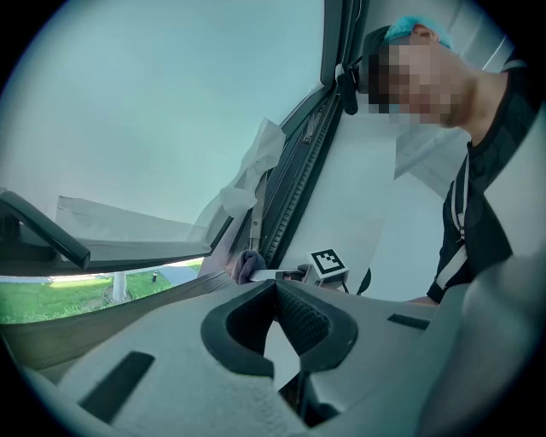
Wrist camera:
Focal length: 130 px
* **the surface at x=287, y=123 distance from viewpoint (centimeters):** 36.6
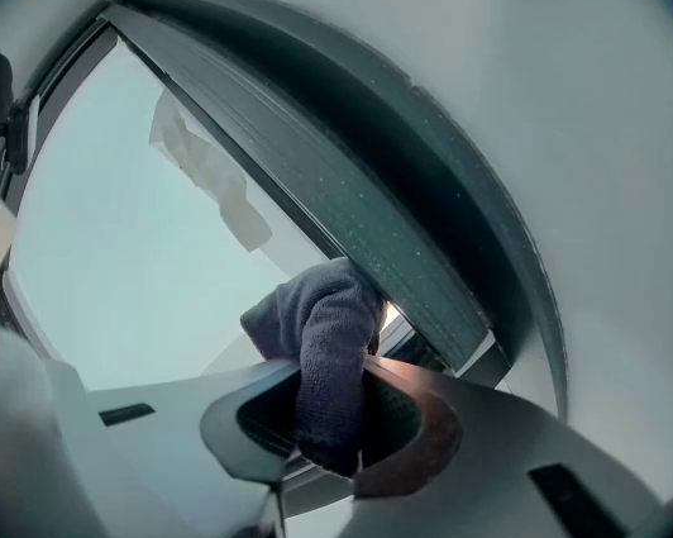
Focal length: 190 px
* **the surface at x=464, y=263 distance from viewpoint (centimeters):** 8.7
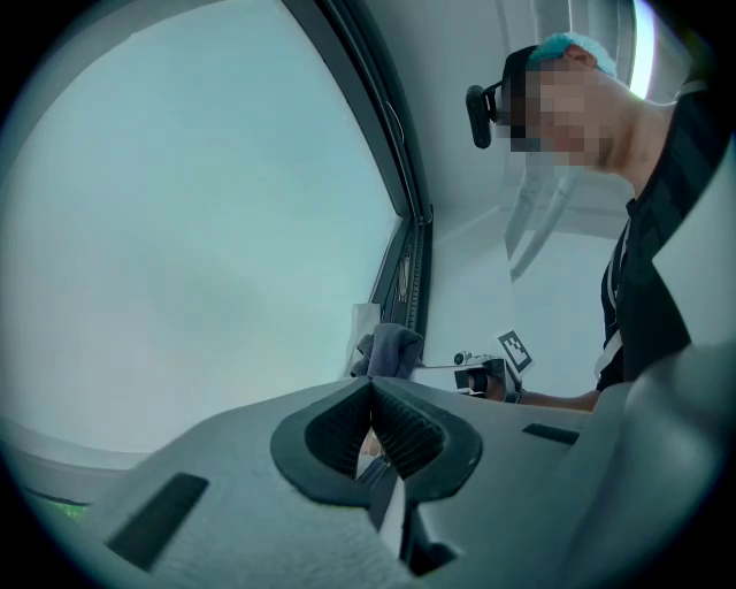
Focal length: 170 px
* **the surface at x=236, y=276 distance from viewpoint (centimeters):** 20.3
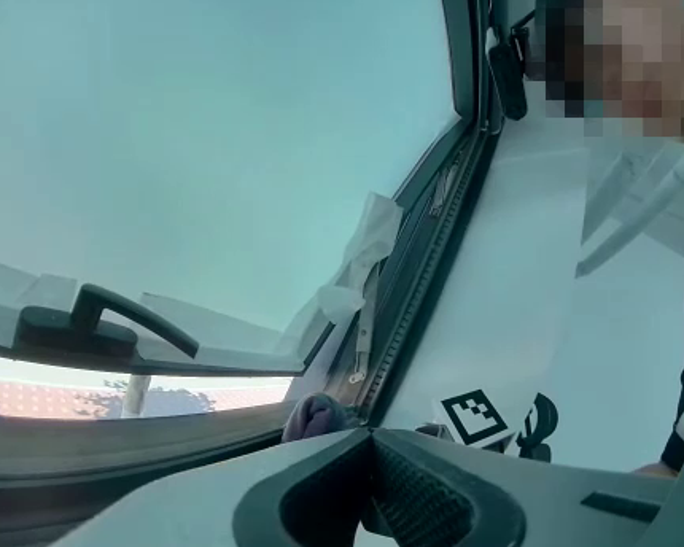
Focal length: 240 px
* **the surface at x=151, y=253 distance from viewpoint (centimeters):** 23.0
